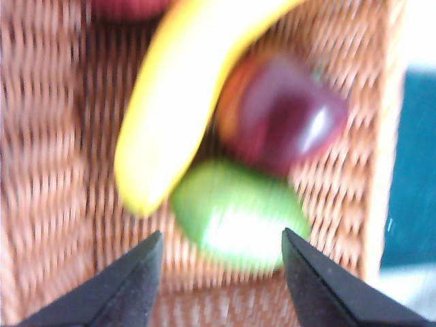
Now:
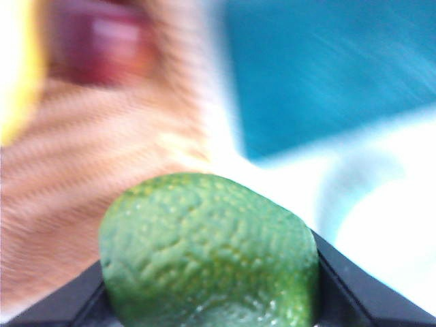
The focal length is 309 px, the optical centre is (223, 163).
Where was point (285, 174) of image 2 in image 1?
[387, 279]
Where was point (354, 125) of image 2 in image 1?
out of view
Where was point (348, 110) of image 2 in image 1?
out of view
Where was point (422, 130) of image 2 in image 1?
out of view
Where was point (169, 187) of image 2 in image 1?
moved
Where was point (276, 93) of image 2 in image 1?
[413, 195]
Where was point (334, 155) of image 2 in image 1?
out of view
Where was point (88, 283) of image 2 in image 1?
on the gripper
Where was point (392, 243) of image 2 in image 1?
out of view
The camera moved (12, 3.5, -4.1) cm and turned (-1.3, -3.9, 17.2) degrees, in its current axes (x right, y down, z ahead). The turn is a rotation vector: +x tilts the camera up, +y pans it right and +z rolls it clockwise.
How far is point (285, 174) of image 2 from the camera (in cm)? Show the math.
Same point in image 1: (387, 279)
Lens distortion: small
Corrected for the turn = (387, 279) rotated by (1.3, 3.9, -17.2) degrees = (441, 217)
Shift in x = 441 - 285 = 156 px
Pixels from centre = 441 - 223 = 218 px
Depth = (focal length × move right - pixels from centre × move ahead) / shift = (309 × 12 - 218 × (-4.1)) / 156 = (3708 - (-893.8)) / 156 = 4601.8 / 156 = 29.5 cm
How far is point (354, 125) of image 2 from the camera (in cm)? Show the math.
Same point in image 1: out of view, so can't triangulate
Depth ≈ 30.3 cm
